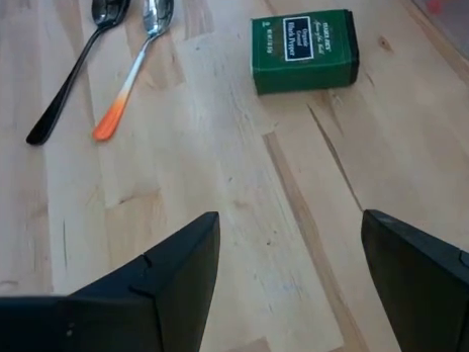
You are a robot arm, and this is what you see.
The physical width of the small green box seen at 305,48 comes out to 79 mm.
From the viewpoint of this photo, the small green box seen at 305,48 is 250 mm away.
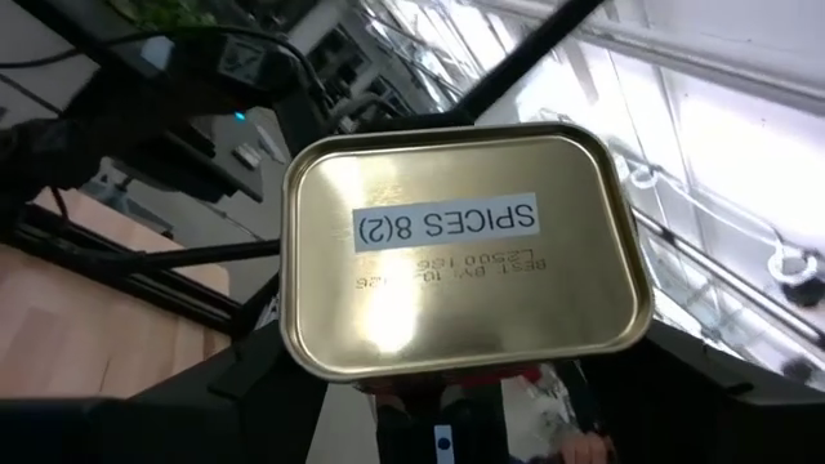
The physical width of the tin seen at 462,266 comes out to 43 mm.
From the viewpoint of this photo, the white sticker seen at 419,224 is 73 mm away.
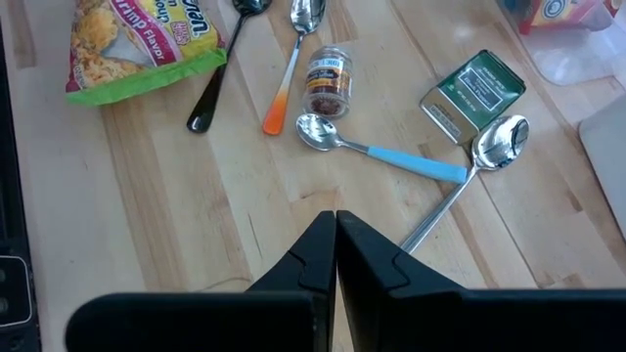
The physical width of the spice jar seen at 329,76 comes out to 38 mm.
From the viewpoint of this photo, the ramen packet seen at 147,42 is 237 mm away.
